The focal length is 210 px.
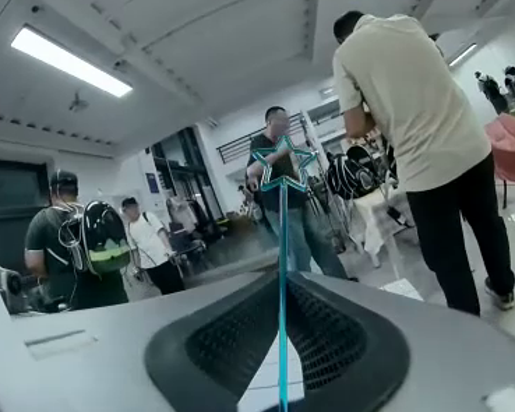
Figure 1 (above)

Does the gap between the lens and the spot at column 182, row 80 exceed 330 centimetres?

No.

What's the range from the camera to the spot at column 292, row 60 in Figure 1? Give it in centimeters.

271 centimetres.

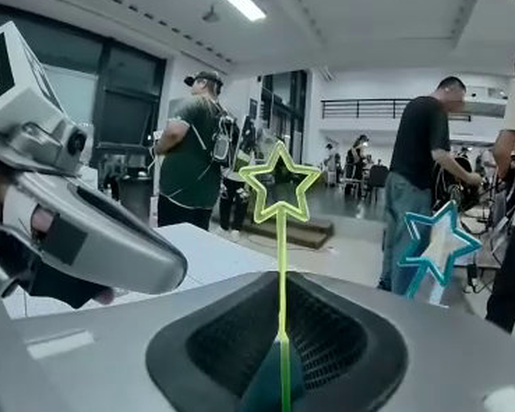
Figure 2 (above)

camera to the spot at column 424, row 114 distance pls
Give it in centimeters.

99 centimetres.

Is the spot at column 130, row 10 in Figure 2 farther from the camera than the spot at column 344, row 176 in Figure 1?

Yes.

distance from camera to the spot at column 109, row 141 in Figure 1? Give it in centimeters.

315 centimetres.

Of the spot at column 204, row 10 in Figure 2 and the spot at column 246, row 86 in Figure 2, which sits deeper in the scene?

The spot at column 246, row 86 in Figure 2.

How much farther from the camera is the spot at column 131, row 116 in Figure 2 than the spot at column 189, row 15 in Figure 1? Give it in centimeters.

122 centimetres.

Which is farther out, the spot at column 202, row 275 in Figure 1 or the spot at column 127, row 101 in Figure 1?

The spot at column 202, row 275 in Figure 1.

